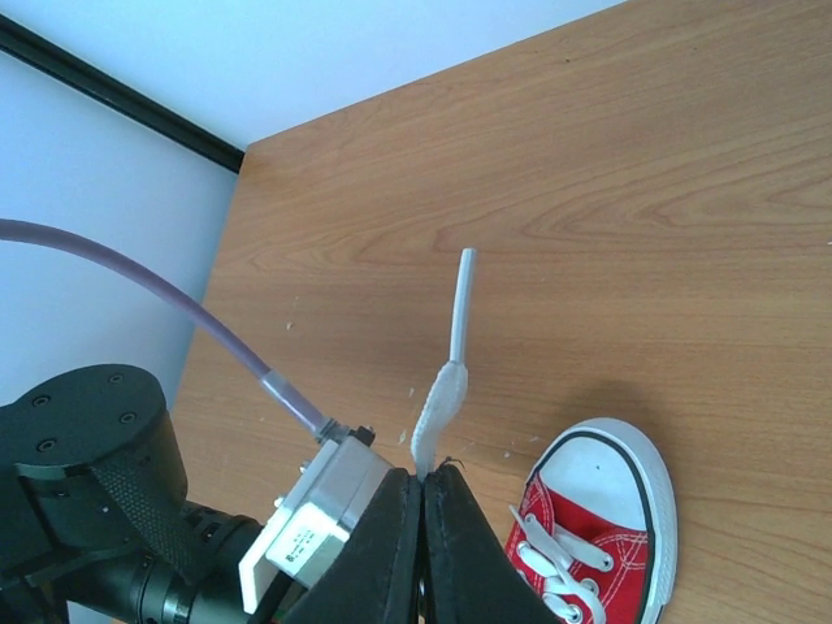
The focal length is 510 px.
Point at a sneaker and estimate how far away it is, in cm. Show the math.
Position in the image: (593, 542)
Edge pixels: (516, 521), (676, 521)
Size in the image = 676 - 516 = 160 px
Real size ≈ 8.7 cm
Distance = focal length × real size / size in the image = 510 × 8.7 / 160 = 27.7 cm
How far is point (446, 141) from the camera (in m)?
0.503
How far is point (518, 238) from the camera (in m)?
0.417
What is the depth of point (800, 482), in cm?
26.3
